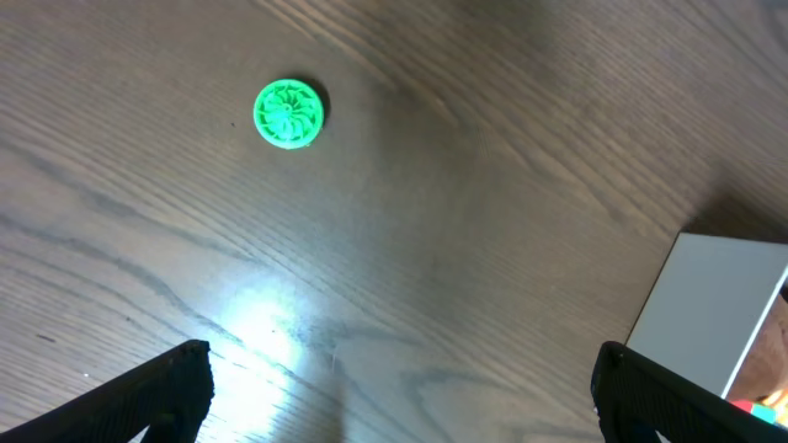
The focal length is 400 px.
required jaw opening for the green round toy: 53 millimetres
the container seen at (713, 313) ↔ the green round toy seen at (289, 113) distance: 359 millimetres
